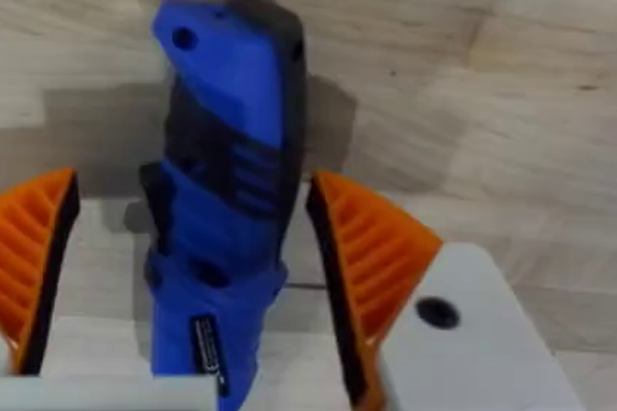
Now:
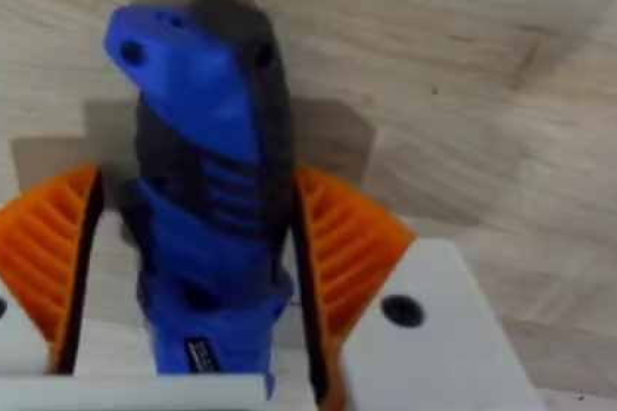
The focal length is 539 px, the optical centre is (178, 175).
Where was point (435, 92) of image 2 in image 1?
[393, 74]
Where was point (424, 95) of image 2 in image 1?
[385, 77]
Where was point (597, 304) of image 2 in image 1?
[556, 262]
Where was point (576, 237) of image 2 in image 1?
[531, 200]
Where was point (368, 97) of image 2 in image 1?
[335, 83]
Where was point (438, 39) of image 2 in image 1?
[392, 25]
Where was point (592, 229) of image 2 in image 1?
[544, 191]
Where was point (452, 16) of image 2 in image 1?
[404, 4]
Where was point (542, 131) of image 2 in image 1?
[492, 104]
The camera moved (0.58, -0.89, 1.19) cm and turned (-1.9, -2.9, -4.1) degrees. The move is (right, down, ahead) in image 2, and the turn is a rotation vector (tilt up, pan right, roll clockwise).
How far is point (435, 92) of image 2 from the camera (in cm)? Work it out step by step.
Same point in image 1: (393, 74)
Lens distortion: small
Corrected for the turn = (393, 74) rotated by (1.9, 2.9, 4.1) degrees = (434, 70)
Parallax in y = 70 - 92 = -22 px
Pixels from centre = 70 - 175 = -105 px
Depth = (focal length * move down - pixels from centre * move ahead) / parallax = (539 * (-0.89) - (-105) * 1.19) / (-22) = (-479.71 - (-124.95)) / (-22) = -354.76 / (-22) = 16.1 cm
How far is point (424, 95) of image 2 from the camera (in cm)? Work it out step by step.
Same point in image 1: (385, 77)
Lens distortion: small
Corrected for the turn = (385, 77) rotated by (1.9, 2.9, 4.1) degrees = (426, 73)
Parallax in y = 73 - 95 = -22 px
Pixels from centre = 73 - 175 = -102 px
Depth = (focal length * move down - pixels from centre * move ahead) / parallax = (539 * (-0.89) - (-102) * 1.19) / (-22) = (-479.71 - (-121.38)) / (-22) = -358.33 / (-22) = 16.3 cm
